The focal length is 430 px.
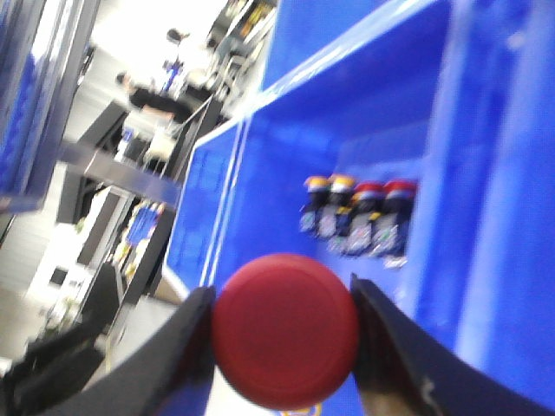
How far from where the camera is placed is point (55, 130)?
93.8 centimetres

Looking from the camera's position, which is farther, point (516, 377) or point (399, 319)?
point (516, 377)

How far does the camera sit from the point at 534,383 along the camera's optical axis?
0.651 feet

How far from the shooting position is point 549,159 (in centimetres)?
20.1

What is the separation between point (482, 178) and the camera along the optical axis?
0.254m

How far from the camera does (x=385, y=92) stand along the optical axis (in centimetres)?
45.8

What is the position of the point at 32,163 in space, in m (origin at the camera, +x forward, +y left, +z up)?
(0.890, 0.500, 0.072)

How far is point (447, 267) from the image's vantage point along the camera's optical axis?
24.5 centimetres

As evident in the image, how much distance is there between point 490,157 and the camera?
10.10 inches

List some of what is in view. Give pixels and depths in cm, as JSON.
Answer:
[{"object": "red button", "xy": [284, 325], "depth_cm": 10.3}, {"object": "blue box", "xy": [346, 113], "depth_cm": 55.4}]

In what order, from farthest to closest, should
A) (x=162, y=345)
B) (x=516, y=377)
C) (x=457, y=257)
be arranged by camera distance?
(x=457, y=257), (x=516, y=377), (x=162, y=345)

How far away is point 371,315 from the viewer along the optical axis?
9.3 cm

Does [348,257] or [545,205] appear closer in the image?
[545,205]

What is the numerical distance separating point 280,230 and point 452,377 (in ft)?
1.924

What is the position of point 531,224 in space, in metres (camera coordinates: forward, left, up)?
(0.198, -0.118, -0.012)

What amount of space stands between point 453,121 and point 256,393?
205mm

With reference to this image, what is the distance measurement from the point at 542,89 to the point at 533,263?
8.2 cm

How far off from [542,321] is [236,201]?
18.51 inches
